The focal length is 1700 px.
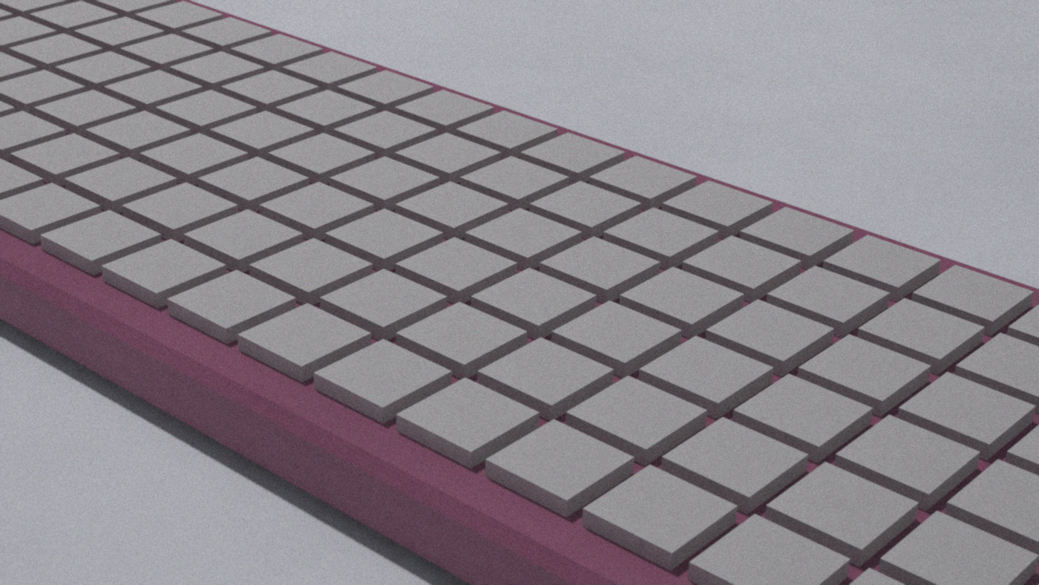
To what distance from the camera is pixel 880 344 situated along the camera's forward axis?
29.6 cm

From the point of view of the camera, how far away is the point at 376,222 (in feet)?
1.090

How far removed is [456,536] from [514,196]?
10.8 cm

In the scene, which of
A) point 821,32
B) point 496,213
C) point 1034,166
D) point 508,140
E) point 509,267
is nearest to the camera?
point 509,267

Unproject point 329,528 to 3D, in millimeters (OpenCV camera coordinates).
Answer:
(-30, 37, 270)

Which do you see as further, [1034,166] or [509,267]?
[1034,166]

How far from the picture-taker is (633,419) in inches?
10.58

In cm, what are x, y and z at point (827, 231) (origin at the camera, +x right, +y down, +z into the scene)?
(6.0, -1.2, 33.3)

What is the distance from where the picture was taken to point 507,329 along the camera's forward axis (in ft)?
0.966

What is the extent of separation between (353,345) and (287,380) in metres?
0.013

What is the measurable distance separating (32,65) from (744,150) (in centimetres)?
17.2

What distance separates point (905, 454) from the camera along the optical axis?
0.262 m

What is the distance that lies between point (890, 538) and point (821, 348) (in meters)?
0.057

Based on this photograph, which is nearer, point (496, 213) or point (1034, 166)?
point (496, 213)

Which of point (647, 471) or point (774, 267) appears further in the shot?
point (774, 267)

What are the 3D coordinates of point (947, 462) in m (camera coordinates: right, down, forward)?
(0.065, 0.026, 0.260)

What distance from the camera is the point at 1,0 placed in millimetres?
450

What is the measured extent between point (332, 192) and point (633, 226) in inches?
2.42

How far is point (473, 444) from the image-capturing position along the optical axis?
261mm

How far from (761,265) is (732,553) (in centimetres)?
9.3

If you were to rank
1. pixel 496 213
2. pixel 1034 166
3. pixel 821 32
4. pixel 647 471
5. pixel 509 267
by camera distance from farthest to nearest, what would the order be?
pixel 821 32 > pixel 1034 166 > pixel 496 213 > pixel 509 267 > pixel 647 471

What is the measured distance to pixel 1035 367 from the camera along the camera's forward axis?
11.30 inches

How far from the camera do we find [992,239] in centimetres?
37.3
